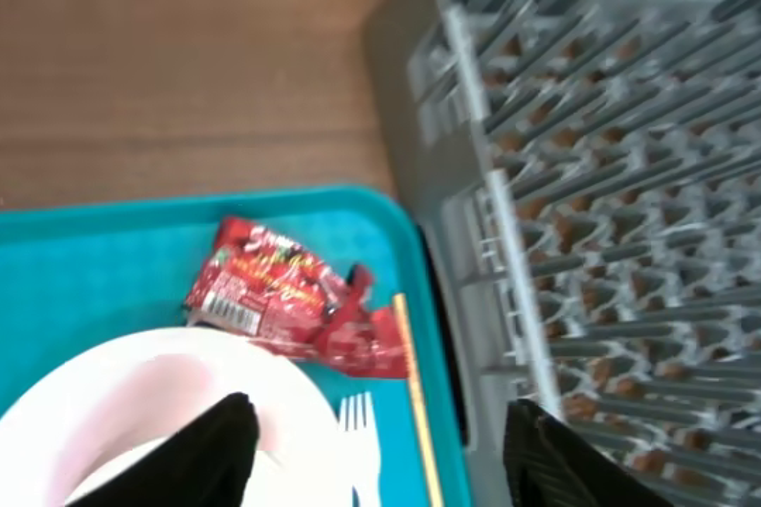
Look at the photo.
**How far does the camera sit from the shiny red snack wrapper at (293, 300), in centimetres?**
27.3

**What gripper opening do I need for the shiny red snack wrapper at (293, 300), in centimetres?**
6.0

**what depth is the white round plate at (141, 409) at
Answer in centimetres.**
24.8

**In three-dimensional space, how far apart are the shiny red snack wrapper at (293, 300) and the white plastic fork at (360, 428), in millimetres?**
90

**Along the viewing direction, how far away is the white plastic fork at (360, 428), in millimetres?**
283

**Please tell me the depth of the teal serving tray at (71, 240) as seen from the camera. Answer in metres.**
0.256

